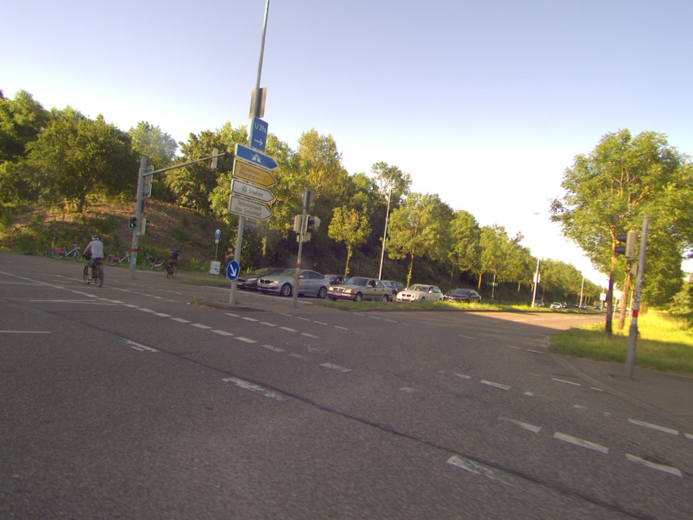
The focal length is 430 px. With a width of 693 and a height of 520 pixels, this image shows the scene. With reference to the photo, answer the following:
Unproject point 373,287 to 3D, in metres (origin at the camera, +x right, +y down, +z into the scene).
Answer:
(1.42, 1.40, 22.66)

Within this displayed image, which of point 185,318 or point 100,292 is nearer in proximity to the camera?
point 185,318

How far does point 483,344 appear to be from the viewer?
12.5m

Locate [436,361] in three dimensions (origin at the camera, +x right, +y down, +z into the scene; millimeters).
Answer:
(1859, 1996, 8698)

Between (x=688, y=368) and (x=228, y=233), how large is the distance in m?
32.8

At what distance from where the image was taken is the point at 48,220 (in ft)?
114

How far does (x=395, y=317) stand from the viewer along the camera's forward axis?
16712 mm

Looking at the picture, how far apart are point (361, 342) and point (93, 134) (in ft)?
111

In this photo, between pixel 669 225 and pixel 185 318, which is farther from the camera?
pixel 669 225

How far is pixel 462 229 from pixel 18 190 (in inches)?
1874

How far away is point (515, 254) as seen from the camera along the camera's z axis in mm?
73132

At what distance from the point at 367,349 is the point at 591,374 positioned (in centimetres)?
512

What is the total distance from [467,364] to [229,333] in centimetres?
490

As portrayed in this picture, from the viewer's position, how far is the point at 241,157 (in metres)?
12.5

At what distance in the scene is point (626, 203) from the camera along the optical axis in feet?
53.4

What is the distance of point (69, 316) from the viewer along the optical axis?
7968 mm

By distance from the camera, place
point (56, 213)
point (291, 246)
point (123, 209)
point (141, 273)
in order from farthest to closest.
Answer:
point (291, 246), point (123, 209), point (56, 213), point (141, 273)

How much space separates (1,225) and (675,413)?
39294mm

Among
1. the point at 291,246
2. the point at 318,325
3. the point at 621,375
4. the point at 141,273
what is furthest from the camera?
the point at 291,246

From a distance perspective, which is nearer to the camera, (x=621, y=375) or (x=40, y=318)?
(x=40, y=318)

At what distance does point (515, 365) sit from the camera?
30.8 ft

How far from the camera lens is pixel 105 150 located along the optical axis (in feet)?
113

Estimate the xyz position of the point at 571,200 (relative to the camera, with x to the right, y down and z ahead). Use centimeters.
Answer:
(999, -254, 1901)
